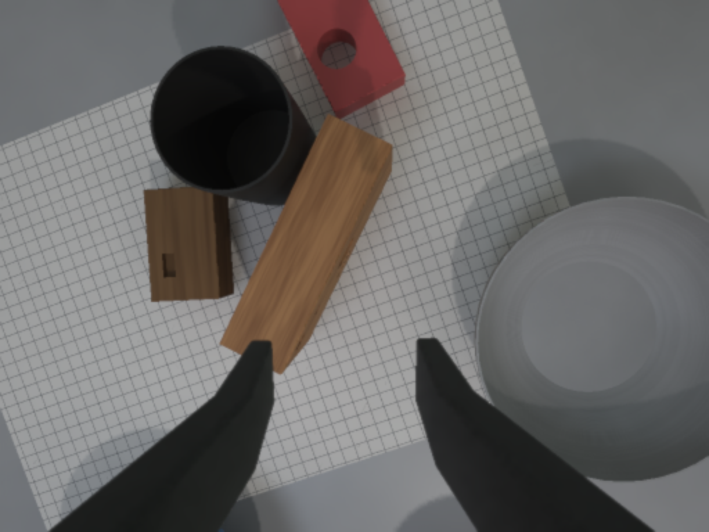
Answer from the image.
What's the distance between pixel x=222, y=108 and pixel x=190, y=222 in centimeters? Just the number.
6.2

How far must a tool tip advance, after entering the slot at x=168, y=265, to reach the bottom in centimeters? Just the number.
0.5

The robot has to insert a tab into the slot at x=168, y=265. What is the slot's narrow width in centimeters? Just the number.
0.7

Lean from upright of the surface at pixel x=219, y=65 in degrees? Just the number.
0

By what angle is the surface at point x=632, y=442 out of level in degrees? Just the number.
53

